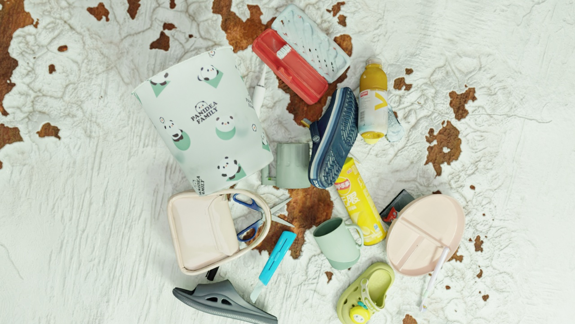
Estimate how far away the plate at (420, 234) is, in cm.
101.6
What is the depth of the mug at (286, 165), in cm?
98.0
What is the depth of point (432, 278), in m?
1.042
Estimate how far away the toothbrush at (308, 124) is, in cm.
101.0
